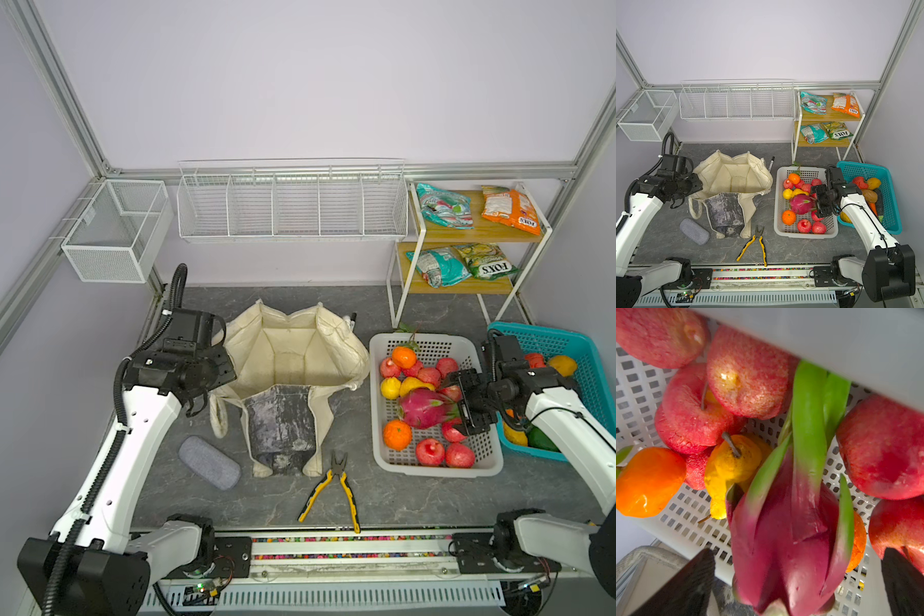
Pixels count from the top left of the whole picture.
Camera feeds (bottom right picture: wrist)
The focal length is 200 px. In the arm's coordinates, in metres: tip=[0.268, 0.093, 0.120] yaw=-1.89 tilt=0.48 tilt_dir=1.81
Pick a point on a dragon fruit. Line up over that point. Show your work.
Dragon fruit: at (788, 551)
Spot straight below the gripper: (807, 527)
Offset right in the image ≈ -0.007 m
Offset up in the image ≈ -0.009 m
Image right, in the arm's axes = (cos(yaw), sin(yaw)) = (cos(-1.89), sin(-1.89)) = (-0.314, -0.949)
Image up, in the arm's axes = (-sin(yaw), cos(yaw)) = (0.949, -0.314)
Move = offset right × image right + offset up × image up = -0.007 × (-0.314, -0.949) + (-0.009) × (0.949, -0.314) = (-0.006, 0.009) m
Goal = tip + move = (0.268, 0.093) + (-0.006, 0.009) = (0.262, 0.102) m
Distance to move = √((-0.006)² + 0.009²) = 0.011 m
Already lined up (within 0.02 m)? 0.011 < 0.02, so yes
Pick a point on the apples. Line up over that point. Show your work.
Apples: at (894, 447)
Spot straight below the gripper: (807, 527)
Offset right in the image ≈ 0.029 m
Offset up in the image ≈ 0.039 m
Image right, in the arm's axes = (cos(yaw), sin(yaw)) = (cos(-1.89), sin(-1.89)) = (-0.314, -0.949)
Image up, in the arm's axes = (-sin(yaw), cos(yaw)) = (0.949, -0.314)
Move = offset right × image right + offset up × image up = 0.029 × (-0.314, -0.949) + 0.039 × (0.949, -0.314) = (0.028, -0.040) m
Goal = tip + move = (0.268, 0.093) + (0.028, -0.040) = (0.296, 0.053) m
Distance to move = √(0.028² + (-0.040)²) = 0.049 m
Already lined up (within 0.02 m)? 0.049 ≥ 0.02, so no
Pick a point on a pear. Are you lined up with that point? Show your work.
Pear: at (731, 462)
Spot straight below the gripper: (807, 527)
Offset right in the image ≈ -0.066 m
Offset up in the image ≈ 0.001 m
Image right, in the arm's axes = (cos(yaw), sin(yaw)) = (cos(-1.89), sin(-1.89)) = (-0.314, -0.949)
Image up, in the arm's axes = (-sin(yaw), cos(yaw)) = (0.949, -0.314)
Move = offset right × image right + offset up × image up = -0.066 × (-0.314, -0.949) + 0.001 × (0.949, -0.314) = (0.022, 0.062) m
Goal = tip + move = (0.268, 0.093) + (0.022, 0.062) = (0.290, 0.155) m
Distance to move = √(0.022² + 0.062²) = 0.066 m
Lined up (within 0.02 m)? 0.066 ≥ 0.02, so no
